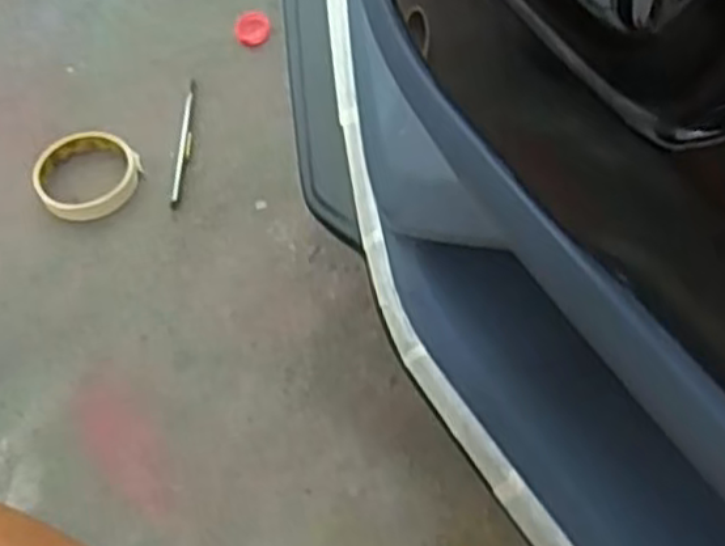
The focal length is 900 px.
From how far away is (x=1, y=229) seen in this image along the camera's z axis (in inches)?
29.69

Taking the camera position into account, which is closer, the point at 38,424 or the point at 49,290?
the point at 38,424

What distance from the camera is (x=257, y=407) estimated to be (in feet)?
2.172

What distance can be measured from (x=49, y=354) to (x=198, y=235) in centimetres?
15.1

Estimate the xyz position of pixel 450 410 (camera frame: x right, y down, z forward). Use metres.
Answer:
(0.043, 0.067, 0.436)

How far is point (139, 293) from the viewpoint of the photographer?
718 mm

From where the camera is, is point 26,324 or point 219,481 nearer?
point 219,481

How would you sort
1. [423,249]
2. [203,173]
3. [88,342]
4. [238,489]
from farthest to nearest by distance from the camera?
1. [203,173]
2. [88,342]
3. [238,489]
4. [423,249]

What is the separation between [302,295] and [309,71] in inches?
7.74

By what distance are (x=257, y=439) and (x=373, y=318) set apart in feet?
0.415

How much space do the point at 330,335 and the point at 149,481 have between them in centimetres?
16.7

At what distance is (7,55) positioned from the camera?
858 millimetres

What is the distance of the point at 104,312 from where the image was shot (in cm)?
71.1

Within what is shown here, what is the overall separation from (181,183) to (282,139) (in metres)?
0.097

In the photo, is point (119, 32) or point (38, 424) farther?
point (119, 32)

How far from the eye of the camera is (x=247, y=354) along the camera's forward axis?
2.254 ft

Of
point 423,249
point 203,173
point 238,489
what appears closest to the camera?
point 423,249

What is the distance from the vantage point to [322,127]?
556 mm

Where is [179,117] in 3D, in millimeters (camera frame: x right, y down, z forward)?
(-163, -139, 798)

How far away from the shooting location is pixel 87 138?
0.783m

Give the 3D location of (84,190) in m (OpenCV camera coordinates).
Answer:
(-0.234, -0.069, 0.753)

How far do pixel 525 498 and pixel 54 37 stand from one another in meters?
0.679

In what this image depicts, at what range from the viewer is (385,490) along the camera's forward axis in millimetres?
623
